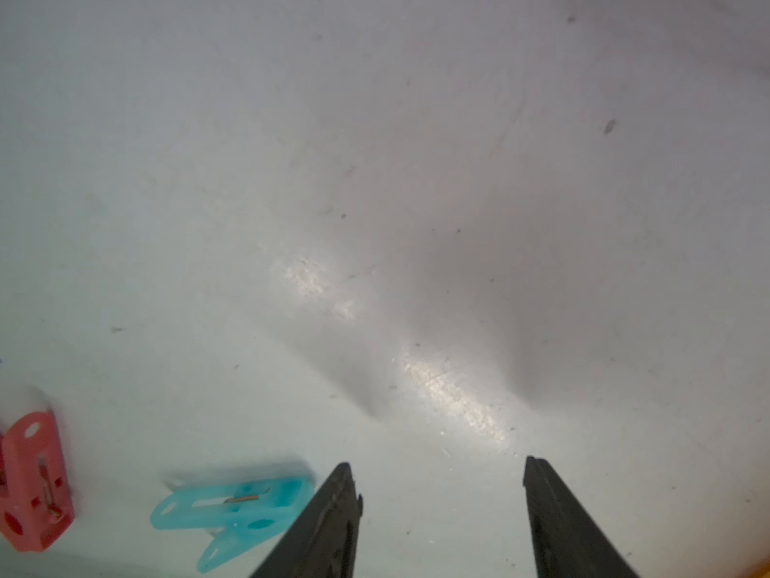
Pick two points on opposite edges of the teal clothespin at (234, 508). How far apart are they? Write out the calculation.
True span: about 2.5 cm
Edges: (222, 485), (254, 546)
Span in pixels = sqrt((254 - 222)^2 + (546 - 485)^2) = 69 px
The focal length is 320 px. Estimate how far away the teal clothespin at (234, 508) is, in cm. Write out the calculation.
Distance from the camera = focal length * true span / span in pixels = 320 * 2.5 / 69 = 11.6 cm
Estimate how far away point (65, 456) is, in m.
0.12
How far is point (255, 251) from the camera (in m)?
0.09
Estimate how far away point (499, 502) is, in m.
0.12
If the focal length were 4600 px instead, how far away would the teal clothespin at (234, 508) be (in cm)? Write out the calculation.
Distance from the camera = focal length * true span / span in pixels = 4600 * 2.5 / 69 = 166.7 cm
